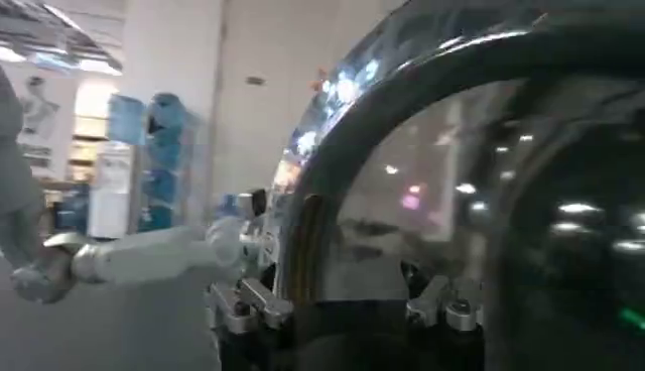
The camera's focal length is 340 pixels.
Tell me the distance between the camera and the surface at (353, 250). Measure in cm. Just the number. 21.1
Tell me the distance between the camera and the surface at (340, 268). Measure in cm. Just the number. 21.3
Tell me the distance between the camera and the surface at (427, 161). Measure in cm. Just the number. 20.1
